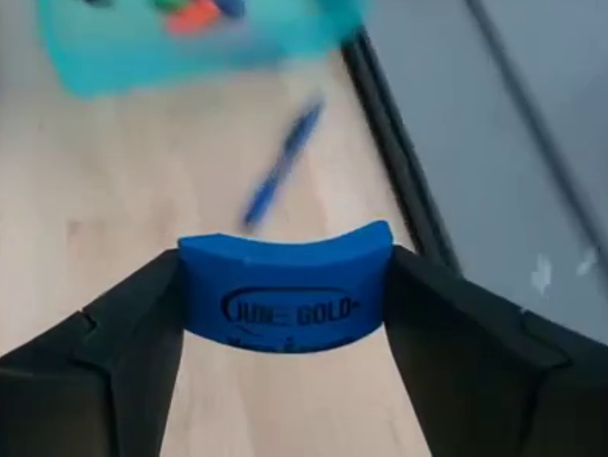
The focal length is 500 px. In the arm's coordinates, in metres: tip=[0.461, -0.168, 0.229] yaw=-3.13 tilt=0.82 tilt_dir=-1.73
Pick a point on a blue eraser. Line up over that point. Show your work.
Blue eraser: at (286, 292)
Where the gripper would land: (280, 265)
Gap right in the picture ≈ -0.002 m
Gap up in the picture ≈ -0.009 m
Picture right, in the arm's axes = (cos(yaw), sin(yaw)) = (cos(-3.13), sin(-3.13)) = (-1.000, -0.012)
Picture up, in the arm's axes = (-sin(yaw), cos(yaw)) = (0.012, -1.000)
Move = gap right * picture right + gap up * picture up = -0.002 * (-1.000, -0.012) + (-0.009) * (0.012, -1.000) = (0.002, 0.009) m
New position = tip + move = (0.461, -0.168) + (0.002, 0.009) = (0.463, -0.159) m
Length of the move = sqrt(0.002^2 + 0.009^2) = 0.009 m
Lined up to begin with (within 0.02 m)? 0.009 < 0.02, so yes
